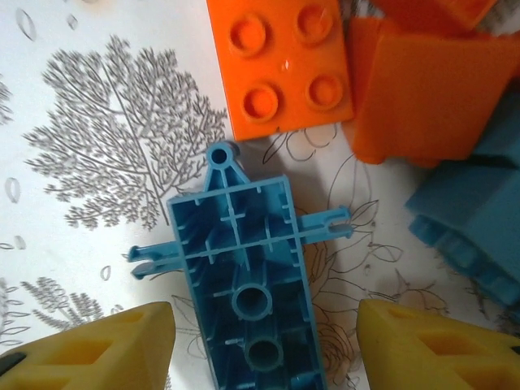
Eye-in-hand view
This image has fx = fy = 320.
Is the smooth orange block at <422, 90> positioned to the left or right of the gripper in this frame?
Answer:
Right.
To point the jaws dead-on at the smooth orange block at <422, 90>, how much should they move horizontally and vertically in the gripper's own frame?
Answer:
Right by 3.7 centimeters, up by 6.3 centimeters.
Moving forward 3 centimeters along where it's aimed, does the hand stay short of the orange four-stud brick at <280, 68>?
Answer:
Nope.
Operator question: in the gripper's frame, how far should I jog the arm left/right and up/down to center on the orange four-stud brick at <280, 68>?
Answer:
Right by 0.4 centimeters, up by 6.7 centimeters.
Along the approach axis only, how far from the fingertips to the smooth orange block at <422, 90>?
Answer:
About 0.8 centimeters.
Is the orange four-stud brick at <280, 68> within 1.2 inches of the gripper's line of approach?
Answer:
Nope.
